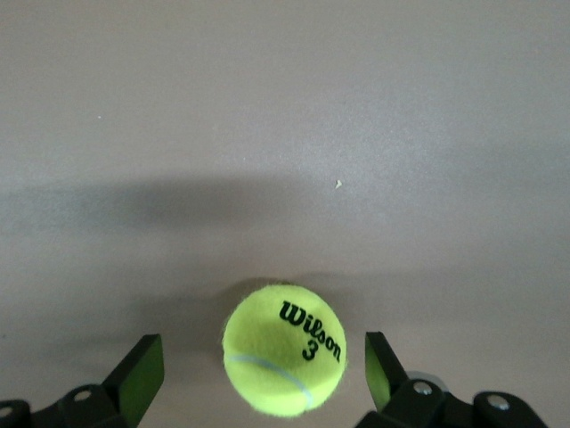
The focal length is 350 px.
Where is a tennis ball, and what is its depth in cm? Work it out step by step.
Location: (283, 342)
Endpoints: (239, 305), (329, 395)
Span in the image = √((329 − 239)² + (395 − 305)²) = 127 px
Actual span ≈ 6.4 cm
Distance = focal length × actual span ÷ span in the image = 350 × 6.4 ÷ 127 = 17.6 cm
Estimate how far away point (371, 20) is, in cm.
21.1
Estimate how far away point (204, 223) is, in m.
0.217
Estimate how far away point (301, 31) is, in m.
0.210
